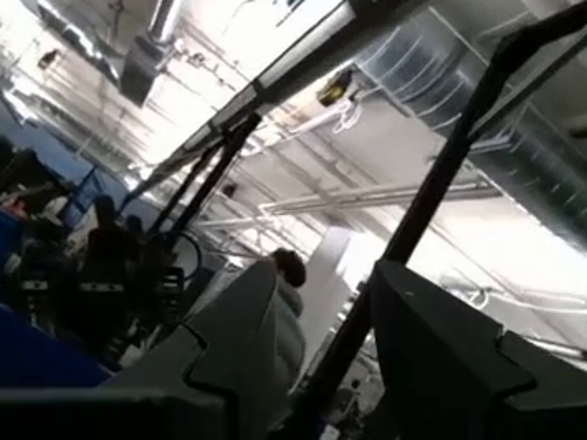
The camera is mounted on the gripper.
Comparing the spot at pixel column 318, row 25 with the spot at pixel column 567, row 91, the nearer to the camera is the spot at pixel column 318, row 25.
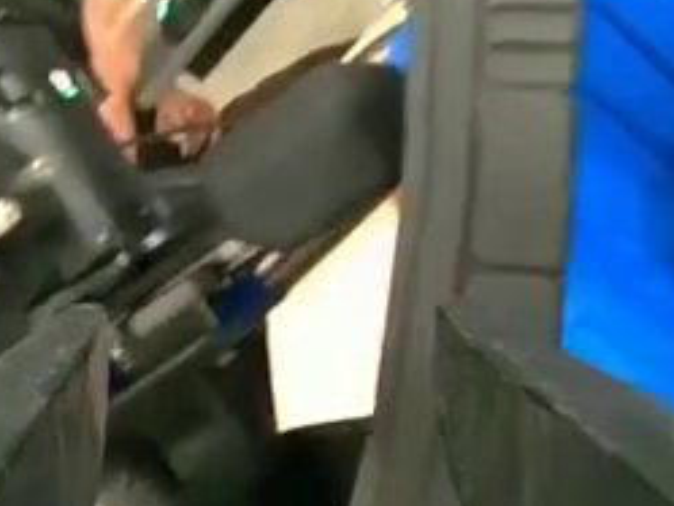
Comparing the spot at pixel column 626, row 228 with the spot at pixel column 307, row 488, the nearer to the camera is the spot at pixel column 307, row 488.
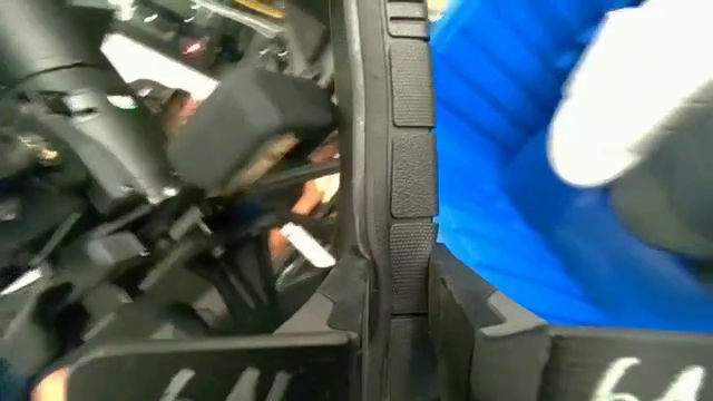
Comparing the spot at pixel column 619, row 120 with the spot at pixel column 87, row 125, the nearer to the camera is the spot at pixel column 87, row 125.
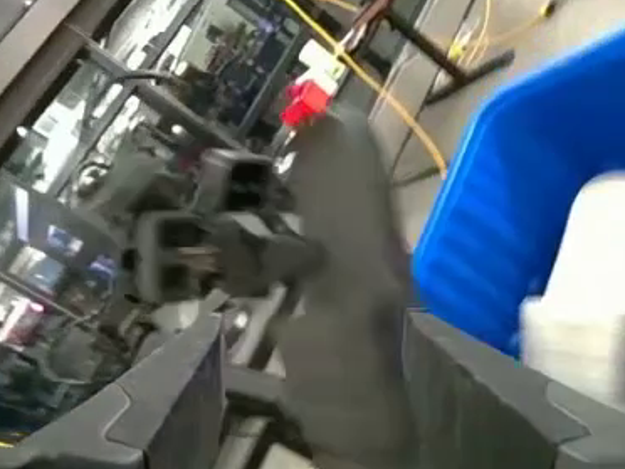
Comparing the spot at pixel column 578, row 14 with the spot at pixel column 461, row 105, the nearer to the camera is the spot at pixel column 578, row 14.
